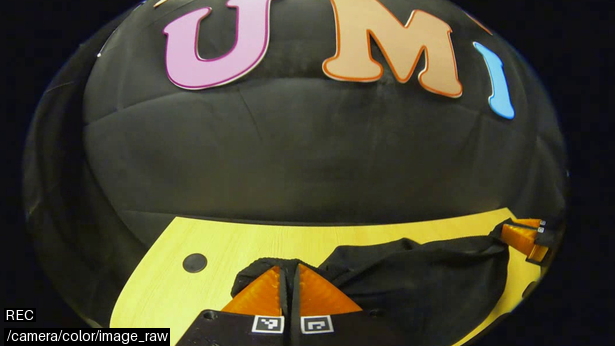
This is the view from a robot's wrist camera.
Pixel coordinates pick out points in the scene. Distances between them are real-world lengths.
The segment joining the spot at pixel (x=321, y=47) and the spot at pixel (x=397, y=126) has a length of 22.9 cm.
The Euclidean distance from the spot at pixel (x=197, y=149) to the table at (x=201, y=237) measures 22.6 cm.
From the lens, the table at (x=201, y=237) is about 33.2 cm away.
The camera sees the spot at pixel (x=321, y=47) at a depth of 27.0 cm.
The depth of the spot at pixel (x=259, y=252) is 31.7 cm.
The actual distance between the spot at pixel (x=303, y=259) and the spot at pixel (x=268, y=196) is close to 18.2 cm.
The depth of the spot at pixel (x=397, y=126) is 33.5 cm.
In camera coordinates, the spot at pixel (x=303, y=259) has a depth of 30.8 cm.
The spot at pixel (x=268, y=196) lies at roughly 41.3 cm from the camera.
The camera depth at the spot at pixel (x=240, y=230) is 37.7 cm.
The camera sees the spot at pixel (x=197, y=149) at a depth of 35.7 cm.
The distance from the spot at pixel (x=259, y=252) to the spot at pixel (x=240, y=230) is 8.9 cm.
